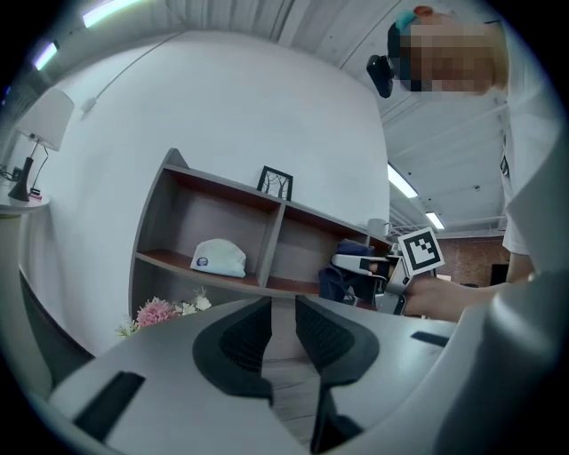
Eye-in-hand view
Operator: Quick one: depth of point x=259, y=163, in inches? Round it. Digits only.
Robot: 18
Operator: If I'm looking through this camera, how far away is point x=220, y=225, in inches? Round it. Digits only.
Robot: 15
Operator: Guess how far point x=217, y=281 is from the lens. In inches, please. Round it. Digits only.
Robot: 10
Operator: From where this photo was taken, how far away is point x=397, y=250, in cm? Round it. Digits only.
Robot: 18
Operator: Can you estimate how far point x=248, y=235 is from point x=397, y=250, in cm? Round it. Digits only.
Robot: 39
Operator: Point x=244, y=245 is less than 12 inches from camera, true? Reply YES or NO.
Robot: NO
